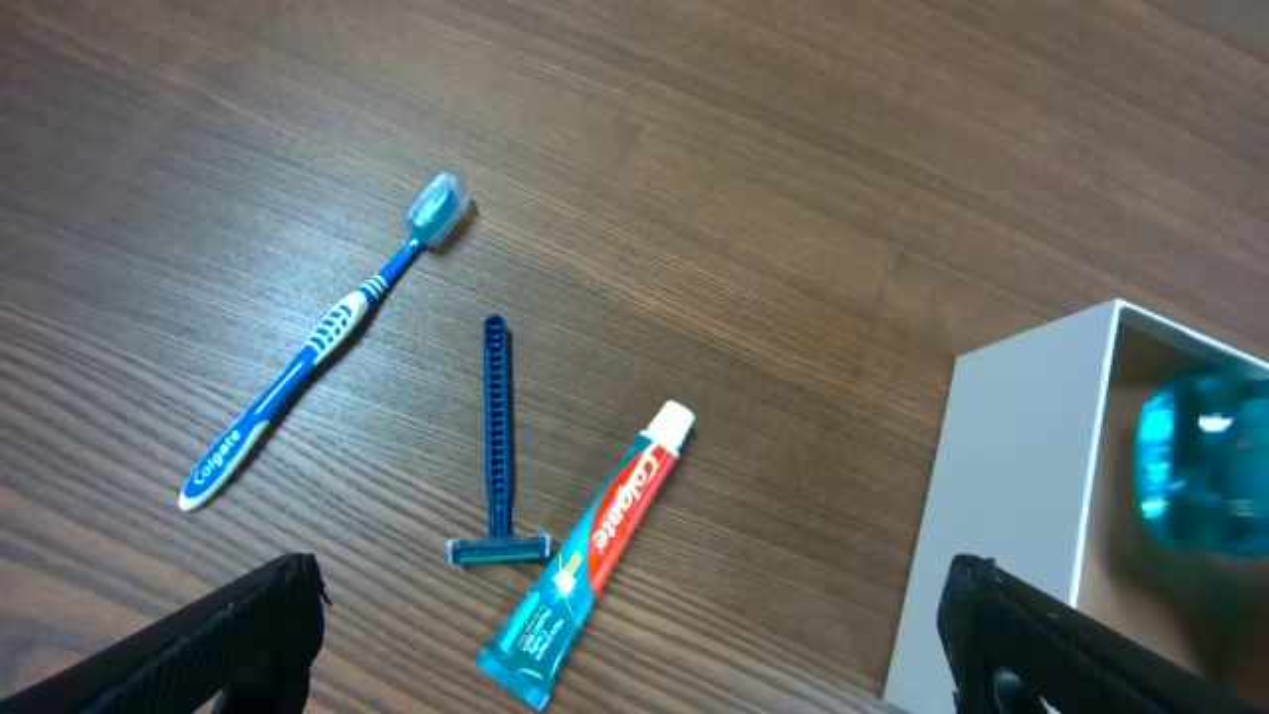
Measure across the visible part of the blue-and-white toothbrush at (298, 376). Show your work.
Actual size ≈ 18.7 cm
Endpoints: (190, 508), (461, 181)
Size in the image = √((461 - 190)² + (508 - 181)²) = 425 px
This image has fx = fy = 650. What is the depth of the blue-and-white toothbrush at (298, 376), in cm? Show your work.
Distance from the camera = focal length × actual size / size in the image = 650 × 18.7 / 425 = 28.6 cm
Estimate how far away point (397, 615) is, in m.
0.277
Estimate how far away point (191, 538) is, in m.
0.270
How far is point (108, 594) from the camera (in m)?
0.260
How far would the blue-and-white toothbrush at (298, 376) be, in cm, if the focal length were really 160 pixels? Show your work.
Distance from the camera = focal length × actual size / size in the image = 160 × 18.7 / 425 = 7.0 cm
